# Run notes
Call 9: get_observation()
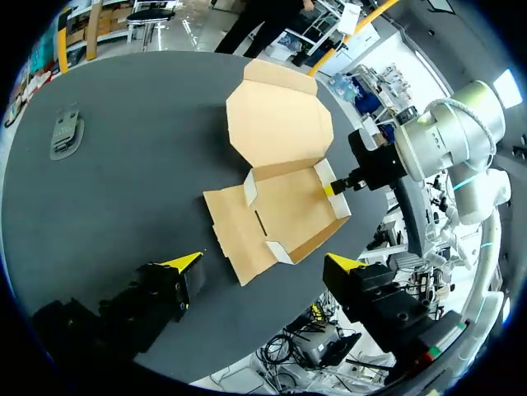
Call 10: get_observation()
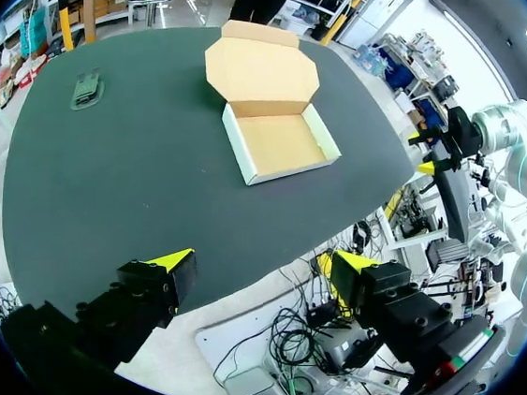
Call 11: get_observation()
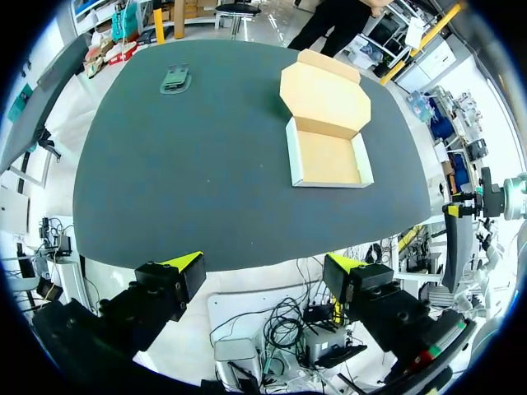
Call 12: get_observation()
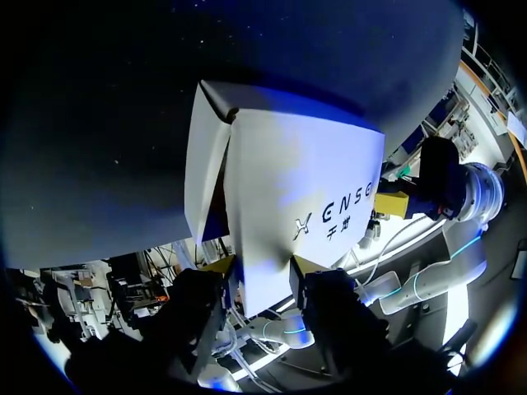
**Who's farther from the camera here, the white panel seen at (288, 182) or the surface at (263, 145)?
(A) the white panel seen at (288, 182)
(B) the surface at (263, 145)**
(A)

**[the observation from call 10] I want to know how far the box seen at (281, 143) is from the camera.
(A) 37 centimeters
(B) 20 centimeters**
(A)

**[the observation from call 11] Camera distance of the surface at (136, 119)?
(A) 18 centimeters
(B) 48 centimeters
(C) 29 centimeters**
(C)

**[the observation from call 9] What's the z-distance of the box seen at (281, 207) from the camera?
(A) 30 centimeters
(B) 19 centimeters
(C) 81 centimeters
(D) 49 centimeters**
(A)

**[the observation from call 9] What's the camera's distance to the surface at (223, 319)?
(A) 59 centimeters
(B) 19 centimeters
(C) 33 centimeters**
(B)

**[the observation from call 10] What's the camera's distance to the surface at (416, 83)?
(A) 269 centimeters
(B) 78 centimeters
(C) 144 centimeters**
(A)

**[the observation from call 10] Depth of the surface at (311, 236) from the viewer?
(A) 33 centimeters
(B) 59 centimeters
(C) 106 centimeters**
(A)

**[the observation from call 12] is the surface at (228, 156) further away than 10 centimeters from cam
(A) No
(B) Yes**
(A)

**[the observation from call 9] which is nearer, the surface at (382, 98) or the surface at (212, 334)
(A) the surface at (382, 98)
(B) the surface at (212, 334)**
(B)

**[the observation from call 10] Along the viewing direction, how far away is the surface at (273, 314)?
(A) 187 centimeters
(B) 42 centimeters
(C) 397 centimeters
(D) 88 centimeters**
(D)

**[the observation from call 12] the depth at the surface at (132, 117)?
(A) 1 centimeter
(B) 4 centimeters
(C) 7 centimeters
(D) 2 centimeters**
(C)

